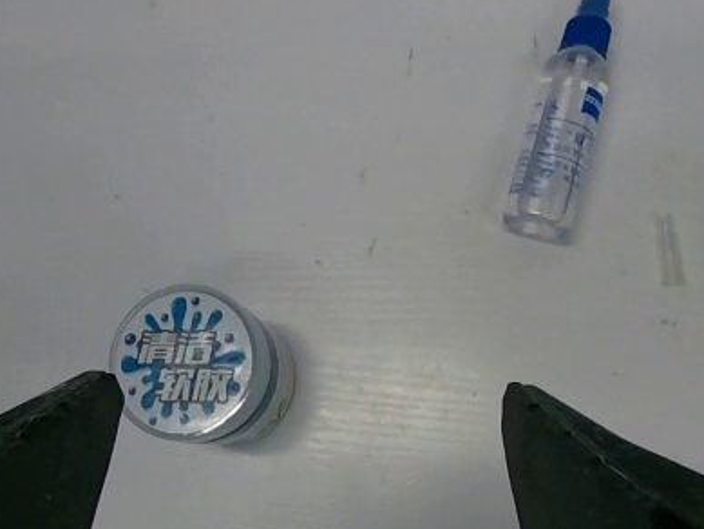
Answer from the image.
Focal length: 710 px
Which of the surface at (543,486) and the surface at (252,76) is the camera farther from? surface at (252,76)
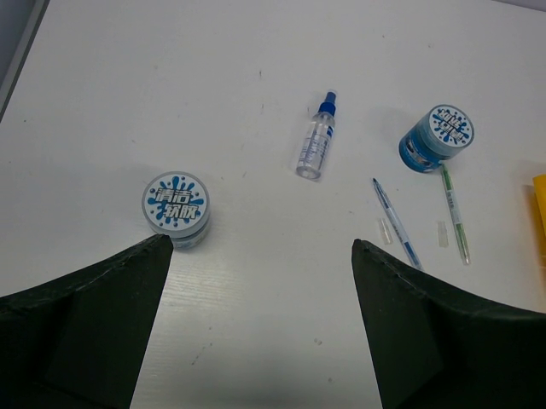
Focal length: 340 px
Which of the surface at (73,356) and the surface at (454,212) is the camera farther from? surface at (454,212)
